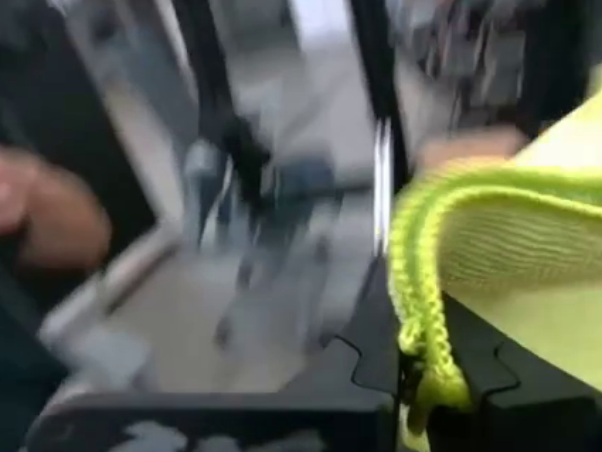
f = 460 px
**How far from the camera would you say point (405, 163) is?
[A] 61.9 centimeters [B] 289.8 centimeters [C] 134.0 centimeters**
[A] 61.9 centimeters

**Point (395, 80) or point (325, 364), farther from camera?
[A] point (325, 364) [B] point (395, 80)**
[B] point (395, 80)

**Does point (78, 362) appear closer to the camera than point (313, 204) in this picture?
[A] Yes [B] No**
[B] No

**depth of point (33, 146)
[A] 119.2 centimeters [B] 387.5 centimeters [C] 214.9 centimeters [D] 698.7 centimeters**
[C] 214.9 centimeters

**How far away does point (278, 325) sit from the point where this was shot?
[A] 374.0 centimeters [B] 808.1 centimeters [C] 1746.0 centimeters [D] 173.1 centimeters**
[D] 173.1 centimeters

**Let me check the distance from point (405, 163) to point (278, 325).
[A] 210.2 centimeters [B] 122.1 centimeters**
[B] 122.1 centimeters

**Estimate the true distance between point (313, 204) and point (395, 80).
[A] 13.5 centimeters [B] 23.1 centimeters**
[B] 23.1 centimeters

